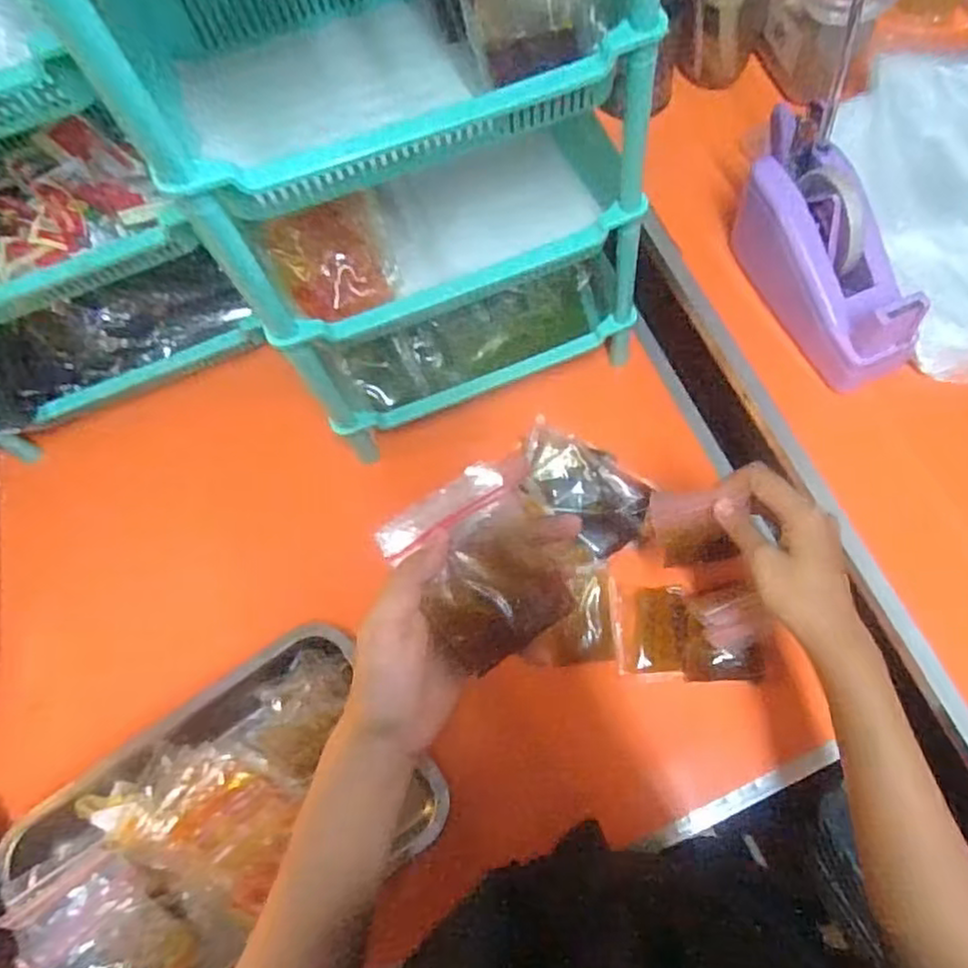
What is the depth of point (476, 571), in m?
0.36
